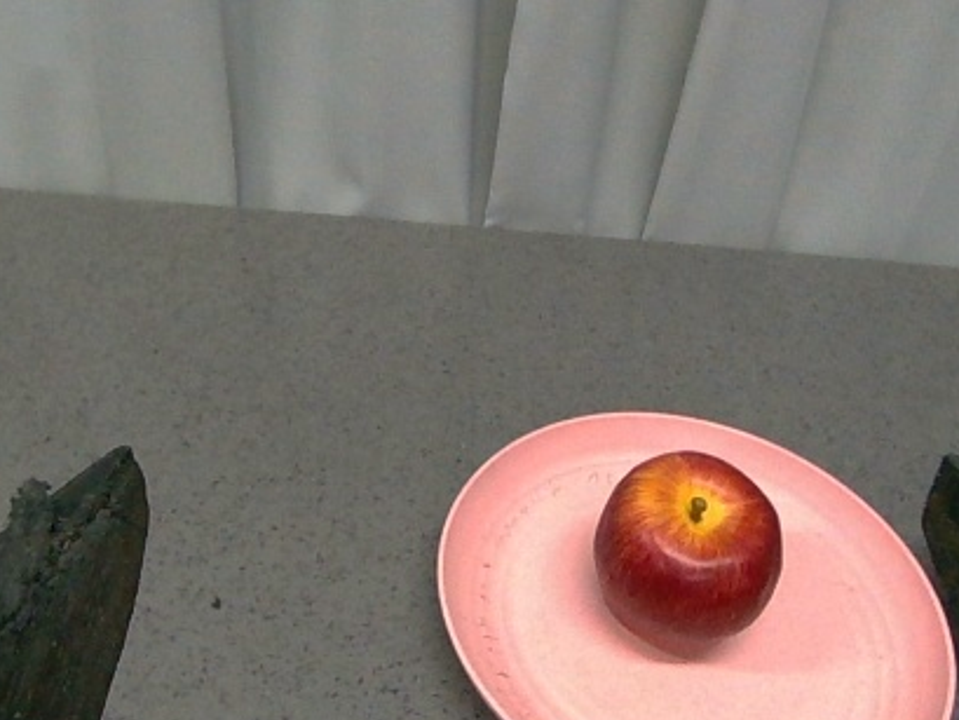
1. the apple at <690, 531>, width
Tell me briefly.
The apple at <690, 531> is approximately 7.5cm in width.
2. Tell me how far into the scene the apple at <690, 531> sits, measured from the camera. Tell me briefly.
The camera sees the apple at <690, 531> at a depth of 38.7cm.
